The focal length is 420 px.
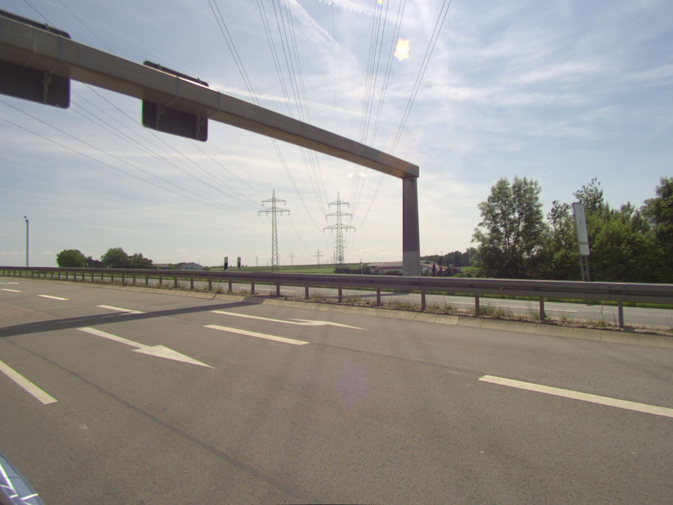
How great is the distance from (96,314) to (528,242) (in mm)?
38819

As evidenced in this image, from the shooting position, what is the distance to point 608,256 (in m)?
31.7

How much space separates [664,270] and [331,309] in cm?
3030

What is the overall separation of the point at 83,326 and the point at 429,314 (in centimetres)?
760

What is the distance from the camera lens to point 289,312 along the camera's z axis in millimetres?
10971

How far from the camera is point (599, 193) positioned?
38677 millimetres

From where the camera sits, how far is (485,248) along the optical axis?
122 ft

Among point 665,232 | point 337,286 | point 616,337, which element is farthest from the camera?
point 665,232

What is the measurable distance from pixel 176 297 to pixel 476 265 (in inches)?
1187

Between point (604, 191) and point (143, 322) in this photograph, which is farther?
point (604, 191)

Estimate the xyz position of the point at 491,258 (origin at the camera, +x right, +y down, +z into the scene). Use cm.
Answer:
(1367, 49, 3744)

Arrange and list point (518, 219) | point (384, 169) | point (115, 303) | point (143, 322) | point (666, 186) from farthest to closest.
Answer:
point (518, 219)
point (666, 186)
point (384, 169)
point (115, 303)
point (143, 322)

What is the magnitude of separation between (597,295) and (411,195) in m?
15.5

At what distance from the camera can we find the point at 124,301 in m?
14.3

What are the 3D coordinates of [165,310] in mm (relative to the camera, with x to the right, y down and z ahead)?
(-4747, 1569, 11527)

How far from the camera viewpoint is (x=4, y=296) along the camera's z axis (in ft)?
57.6

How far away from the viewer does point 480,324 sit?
27.5 feet

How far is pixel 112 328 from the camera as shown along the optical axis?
8816 millimetres

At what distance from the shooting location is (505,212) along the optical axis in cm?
3609

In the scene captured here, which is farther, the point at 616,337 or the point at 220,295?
the point at 220,295

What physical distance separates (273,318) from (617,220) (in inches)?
1362

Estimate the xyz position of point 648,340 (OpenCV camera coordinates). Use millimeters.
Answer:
(4833, 1325, 6601)

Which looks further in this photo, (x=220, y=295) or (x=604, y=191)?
(x=604, y=191)
